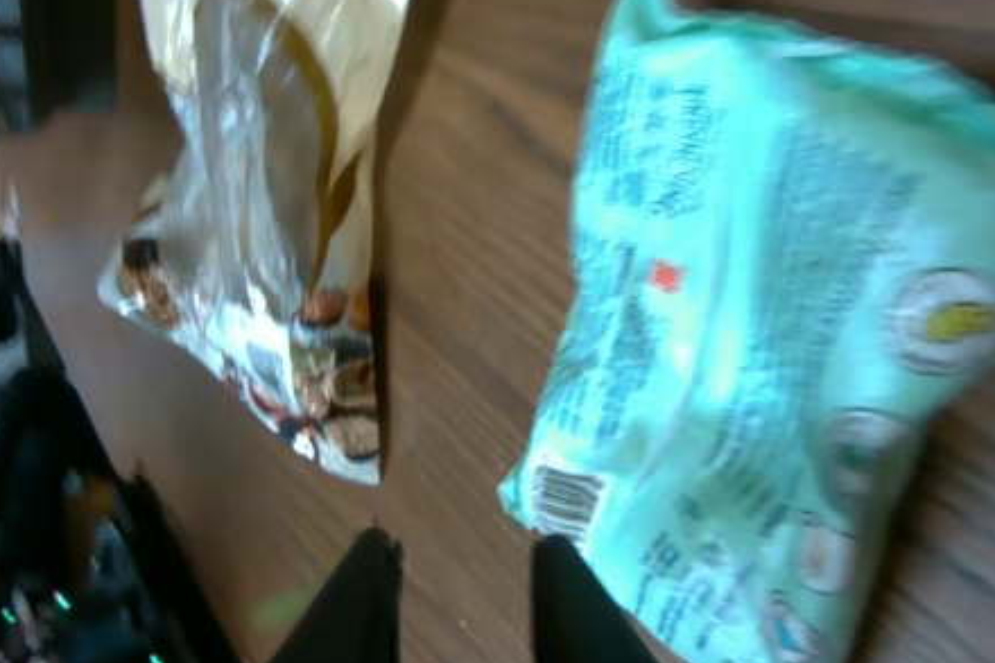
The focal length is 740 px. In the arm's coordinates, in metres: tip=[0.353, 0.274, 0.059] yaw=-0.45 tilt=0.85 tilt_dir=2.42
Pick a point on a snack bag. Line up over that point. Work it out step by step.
Snack bag: pixel (842, 216)
Where the gripper would land: (683, 467)
Gap right in the picture ≈ 0.025 m
Gap up in the picture ≈ 0.045 m
Picture right, in the arm's axes = (cos(yaw), sin(yaw)) = (cos(-0.45), sin(-0.45)) = (0.900, -0.435)
Picture up, in the arm's axes = (-sin(yaw), cos(yaw)) = (0.435, 0.900)
Move = gap right · picture right + gap up · picture up = 0.025 · (0.900, -0.435) + 0.045 · (0.435, 0.900) = (0.042, 0.030) m
Target = tip + move = (0.353, 0.274) + (0.042, 0.030) = (0.395, 0.304) m
Length of the move = √(0.042² + 0.030²) = 0.052 m
Already lined up (within 0.02 m)? 0.052 ≥ 0.02, so no
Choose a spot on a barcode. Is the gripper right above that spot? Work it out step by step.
Barcode: pixel (566, 492)
Where the gripper would land: (683, 467)
Gap right in the picture ≈ -0.026 m
Gap up in the picture ≈ -0.014 m
Picture right, in the arm's axes = (cos(yaw), sin(yaw)) = (cos(-0.45), sin(-0.45)) = (0.900, -0.435)
Picture up, in the arm's axes = (-sin(yaw), cos(yaw)) = (0.435, 0.900)
Move = gap right · picture right + gap up · picture up = -0.026 · (0.900, -0.435) + (-0.014) · (0.435, 0.900) = (-0.029, -0.001) m
Target = tip + move = (0.353, 0.274) + (-0.029, -0.001) = (0.324, 0.273) m
Length of the move = √((-0.029)² + (-0.001)²) = 0.029 m
Lined up (within 0.02 m)? 0.029 ≥ 0.02, so no
